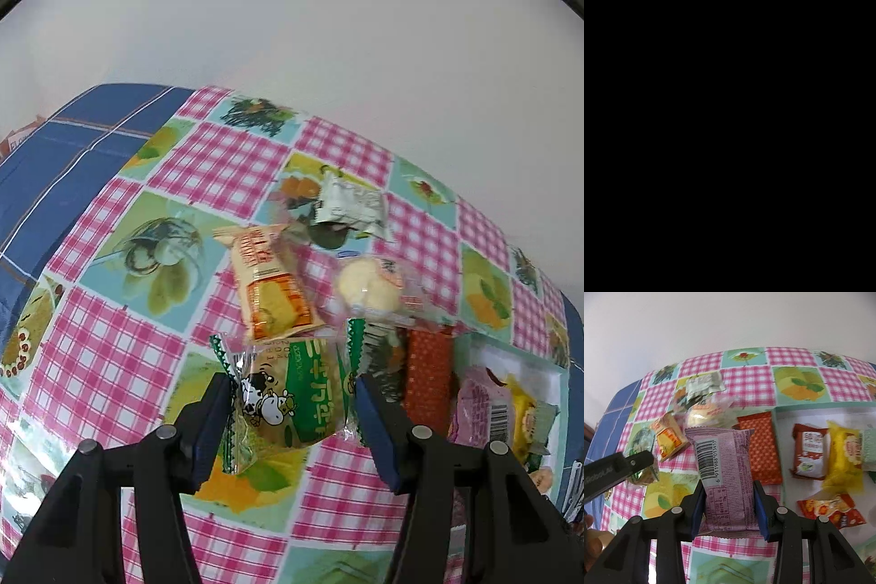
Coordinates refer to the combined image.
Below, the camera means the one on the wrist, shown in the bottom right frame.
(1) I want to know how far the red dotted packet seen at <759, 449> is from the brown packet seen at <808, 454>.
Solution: 7.1 centimetres
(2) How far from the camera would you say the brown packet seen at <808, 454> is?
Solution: 16.5 centimetres
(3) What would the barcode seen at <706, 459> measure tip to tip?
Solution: 2.8 centimetres
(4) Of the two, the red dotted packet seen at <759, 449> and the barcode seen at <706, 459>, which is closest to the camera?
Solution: the barcode
